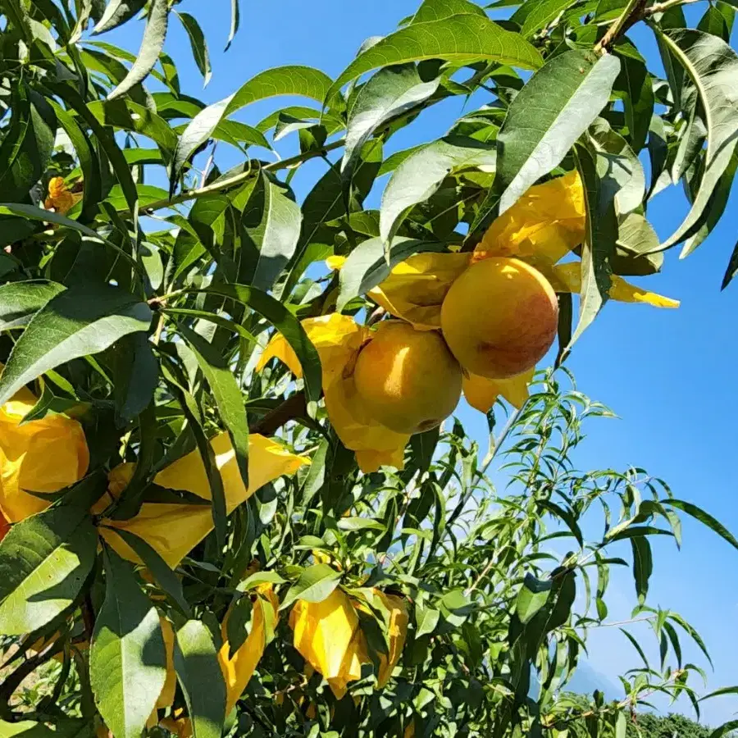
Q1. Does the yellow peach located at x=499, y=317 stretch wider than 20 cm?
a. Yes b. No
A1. b

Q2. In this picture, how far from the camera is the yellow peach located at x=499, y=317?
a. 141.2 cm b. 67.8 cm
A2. b

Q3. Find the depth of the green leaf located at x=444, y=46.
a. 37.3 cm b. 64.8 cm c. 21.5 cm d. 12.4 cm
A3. b

